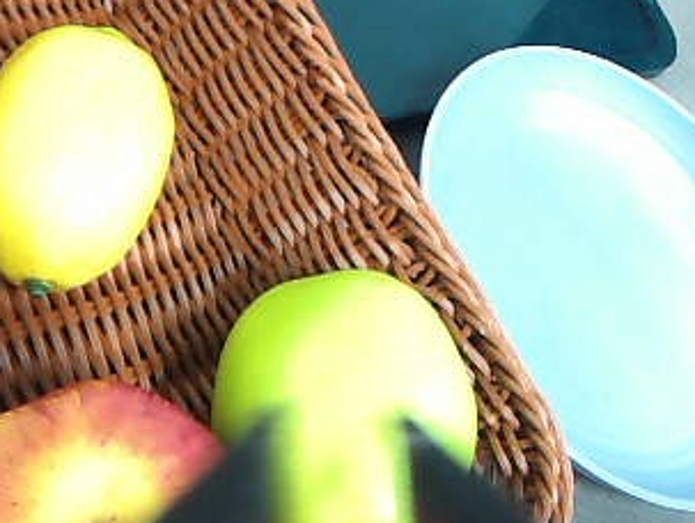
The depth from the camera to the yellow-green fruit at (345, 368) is 255 mm.
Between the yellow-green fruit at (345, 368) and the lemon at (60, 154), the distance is 90 mm.
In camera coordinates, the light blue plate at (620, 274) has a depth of 440 mm.
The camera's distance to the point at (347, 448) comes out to 246 mm.
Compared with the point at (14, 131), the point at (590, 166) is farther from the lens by 196 mm.
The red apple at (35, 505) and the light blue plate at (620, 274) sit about 293 mm from each other.
